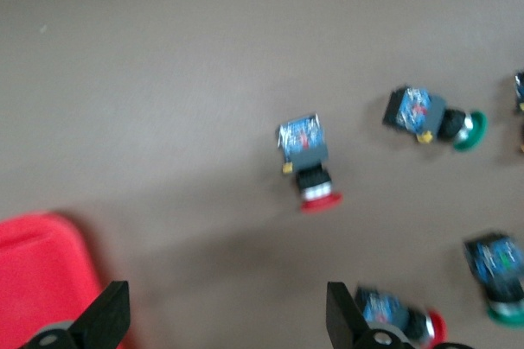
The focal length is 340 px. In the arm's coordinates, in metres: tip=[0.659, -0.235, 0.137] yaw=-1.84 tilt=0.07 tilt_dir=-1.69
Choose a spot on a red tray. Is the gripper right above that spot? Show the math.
Red tray: pixel (22, 271)
Where the gripper would land: (227, 219)
Offset right in the picture ≈ -0.179 m
Offset up in the picture ≈ -0.038 m
Picture right, in the arm's axes = (cos(yaw), sin(yaw)) = (cos(-1.84), sin(-1.84)) = (-0.266, -0.964)
Picture up, in the arm's axes = (-sin(yaw), cos(yaw)) = (0.964, -0.266)
Move = offset right * picture right + offset up * picture up = -0.179 * (-0.266, -0.964) + (-0.038) * (0.964, -0.266) = (0.011, 0.183) m
New position = tip + move = (0.659, -0.235) + (0.011, 0.183) = (0.670, -0.052) m
Distance to move = sqrt(0.011^2 + 0.183^2) = 0.183 m
Lined up (within 0.02 m)? 0.183 >= 0.02, so no
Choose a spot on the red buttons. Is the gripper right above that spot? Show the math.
Red buttons: pixel (309, 160)
Where the gripper would land: (227, 219)
Offset right in the picture ≈ 0.071 m
Offset up in the picture ≈ 0.054 m
Picture right, in the arm's axes = (cos(yaw), sin(yaw)) = (cos(-1.84), sin(-1.84)) = (-0.266, -0.964)
Picture up, in the arm's axes = (-sin(yaw), cos(yaw)) = (0.964, -0.266)
Move = offset right * picture right + offset up * picture up = 0.071 * (-0.266, -0.964) + 0.054 * (0.964, -0.266) = (0.033, -0.083) m
New position = tip + move = (0.659, -0.235) + (0.033, -0.083) = (0.692, -0.318) m
Distance to move = sqrt(0.033^2 + (-0.083)^2) = 0.089 m
Lined up (within 0.02 m)? 0.089 >= 0.02, so no
